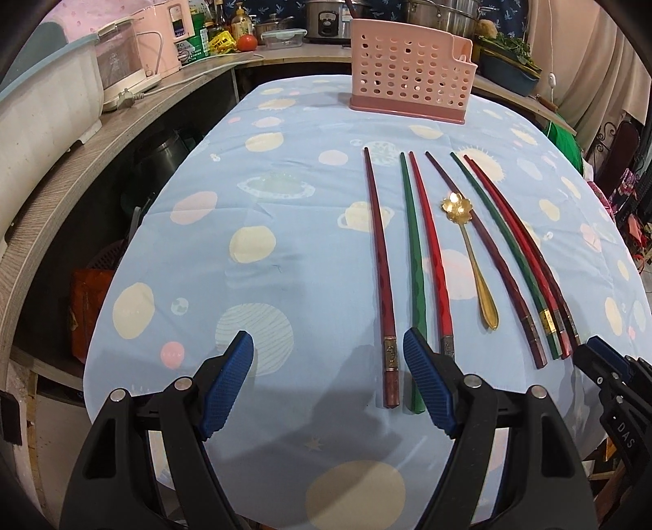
depth to the point at (386, 316) (millimetres) ... 143
the point at (287, 387) distance to camera (millimetres) ... 123
farther from camera (the point at (375, 174) vs the point at (192, 275)) ... point at (375, 174)
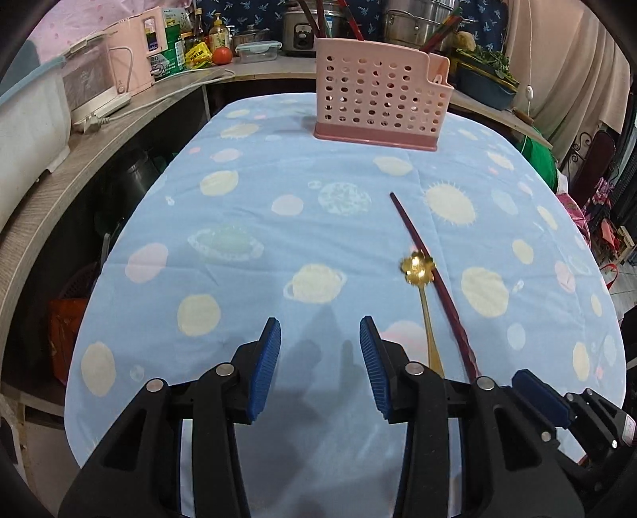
depth to the point at (135, 305) (millimetres) ... 157
the point at (158, 286) distance to camera (millimetres) ... 169
farther from camera (the point at (450, 375) vs the point at (385, 70)) ... point at (385, 70)
